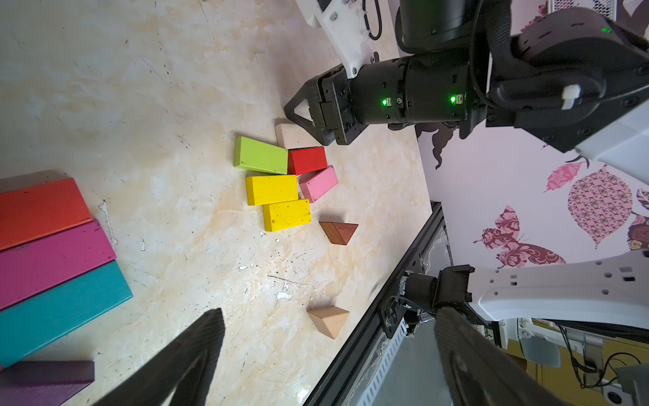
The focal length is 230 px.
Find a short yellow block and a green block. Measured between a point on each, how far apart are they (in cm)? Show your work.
Short yellow block: pixel (285, 215), depth ≈ 26.9 cm
Green block: pixel (260, 157), depth ≈ 25.1 cm
Gap in the image plane ≈ 6.6 cm
Depth gap = 26.9 − 25.1 = 1.8 cm
Distance = √(gap in the image plane² + depth gap²) = √(6.6² + 1.8²) = 6.8 cm
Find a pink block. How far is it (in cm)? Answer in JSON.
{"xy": [57, 264], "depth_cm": 14.2}
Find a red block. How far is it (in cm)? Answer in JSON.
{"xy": [307, 159], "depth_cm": 30.1}
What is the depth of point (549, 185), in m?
0.54
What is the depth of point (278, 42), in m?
0.29
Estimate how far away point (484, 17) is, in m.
0.16
